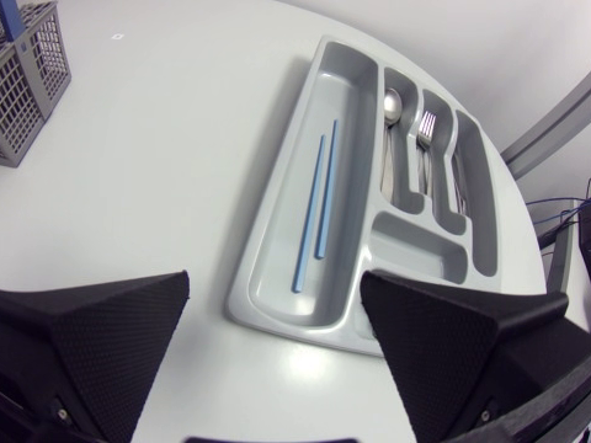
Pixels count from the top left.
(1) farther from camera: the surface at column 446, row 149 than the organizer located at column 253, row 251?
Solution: Yes.
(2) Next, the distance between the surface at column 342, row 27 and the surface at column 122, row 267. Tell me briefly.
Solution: Roughly 56.8 cm.
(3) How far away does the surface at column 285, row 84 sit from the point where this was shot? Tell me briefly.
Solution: It's about 33.1 cm away.
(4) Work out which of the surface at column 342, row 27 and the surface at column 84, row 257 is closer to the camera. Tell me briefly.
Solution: The surface at column 84, row 257 is closer to the camera.
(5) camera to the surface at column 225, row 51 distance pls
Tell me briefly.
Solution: Roughly 32.9 cm.
